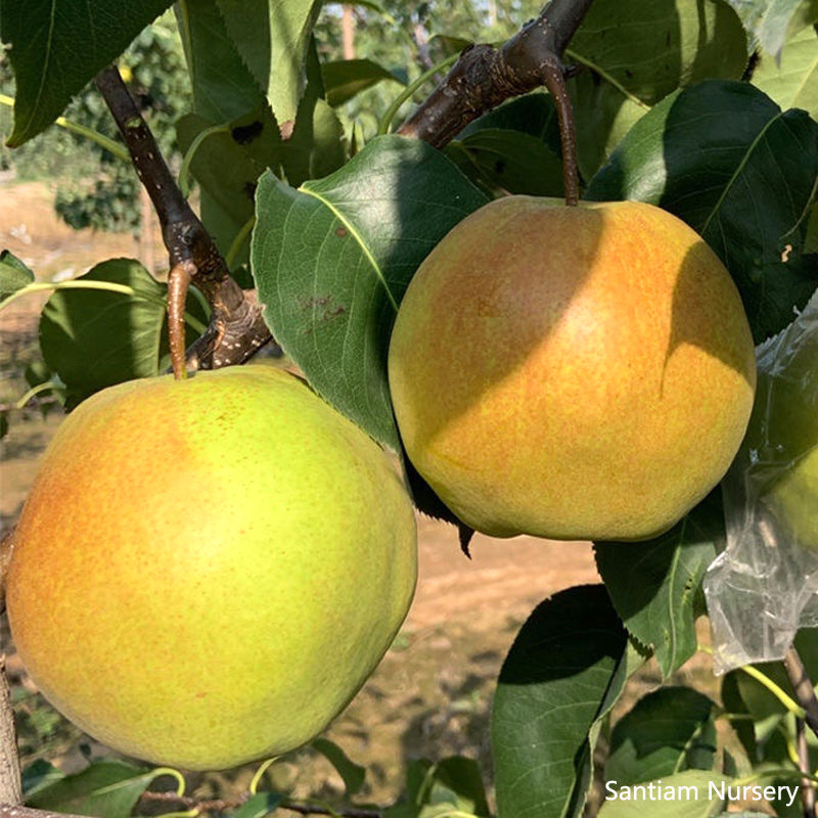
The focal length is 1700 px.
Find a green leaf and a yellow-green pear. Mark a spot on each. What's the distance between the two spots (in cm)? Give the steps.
Green leaf: at (352, 265), depth ≈ 39.8 cm
Yellow-green pear: at (210, 567), depth ≈ 36.6 cm
Offset across the image ≈ 7.4 cm
Depth offset = 39.8 - 36.6 = 3.2 cm
Distance = √(offset across the image² + depth offset²) = √(7.4² + 3.2²) = 8.1 cm
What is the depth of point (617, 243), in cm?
36.9
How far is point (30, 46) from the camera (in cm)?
33.8
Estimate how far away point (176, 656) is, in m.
0.366
